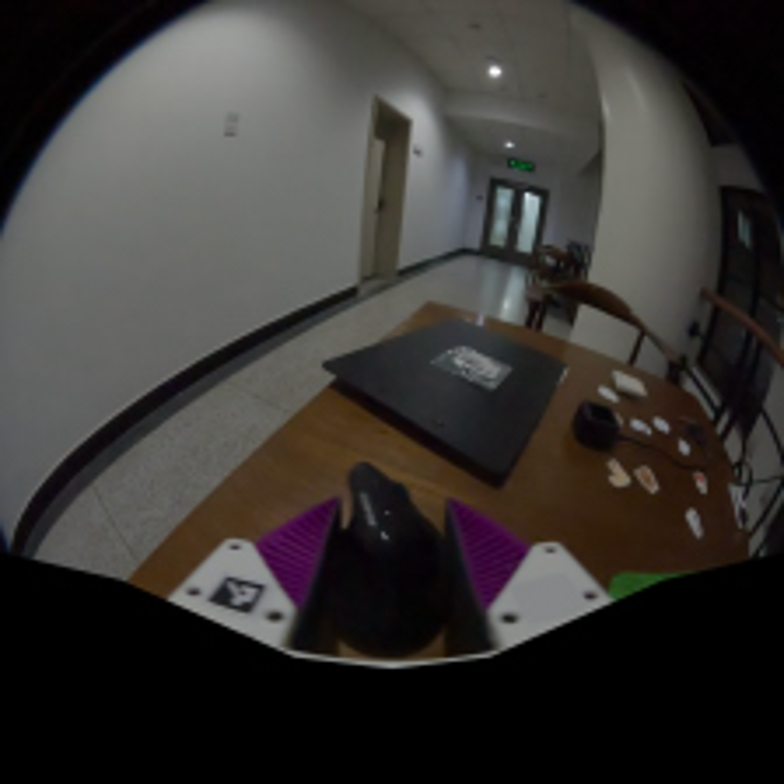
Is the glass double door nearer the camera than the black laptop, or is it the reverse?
The black laptop is in front.
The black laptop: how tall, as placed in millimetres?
It stands 19 mm high.
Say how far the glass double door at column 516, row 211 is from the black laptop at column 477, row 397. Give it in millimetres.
My estimate is 6574 mm.
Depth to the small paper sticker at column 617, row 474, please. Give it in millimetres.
Roughly 253 mm.
